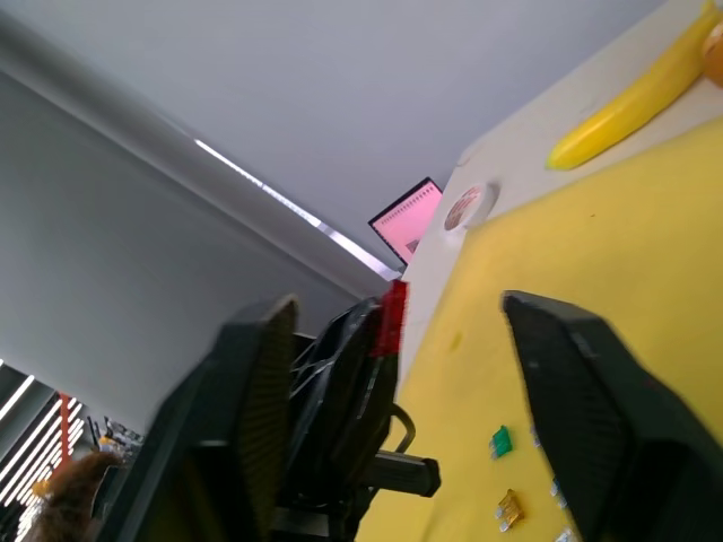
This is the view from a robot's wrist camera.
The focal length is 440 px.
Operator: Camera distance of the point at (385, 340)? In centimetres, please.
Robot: 11.6 cm
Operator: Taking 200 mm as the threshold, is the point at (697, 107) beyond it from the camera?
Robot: Yes
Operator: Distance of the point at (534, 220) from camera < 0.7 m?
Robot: Yes
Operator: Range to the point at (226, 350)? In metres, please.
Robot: 0.071 m
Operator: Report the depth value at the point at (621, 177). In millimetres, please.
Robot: 380 mm
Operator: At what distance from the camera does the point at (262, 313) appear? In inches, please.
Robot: 3.2 in
